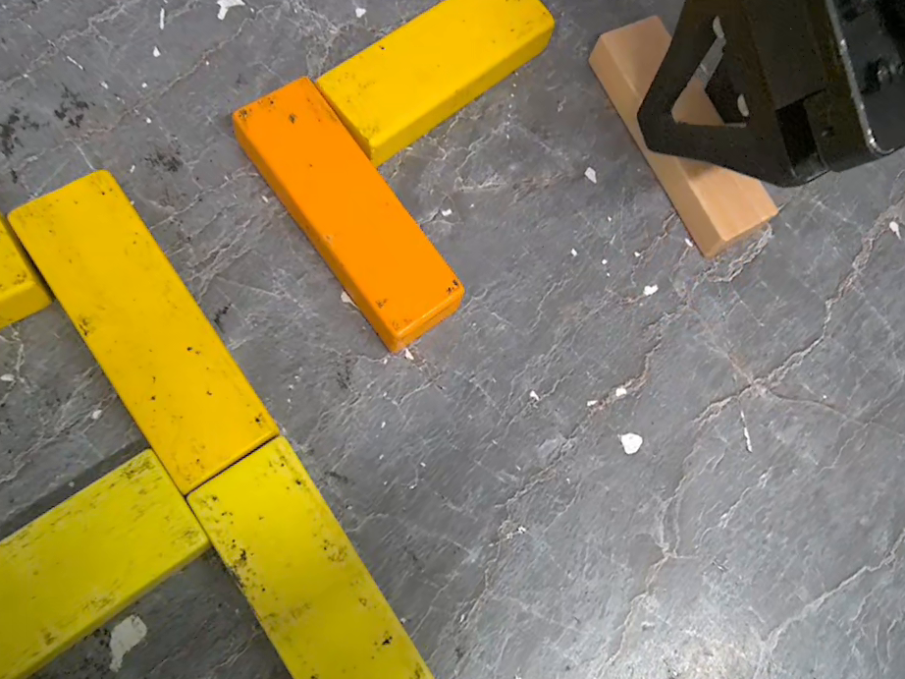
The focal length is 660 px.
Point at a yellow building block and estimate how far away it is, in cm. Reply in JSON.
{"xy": [423, 74], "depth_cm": 22.8}
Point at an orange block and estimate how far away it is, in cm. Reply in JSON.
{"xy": [325, 180], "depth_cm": 21.0}
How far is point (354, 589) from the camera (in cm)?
17.9
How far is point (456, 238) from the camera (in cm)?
23.0
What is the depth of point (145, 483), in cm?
17.4
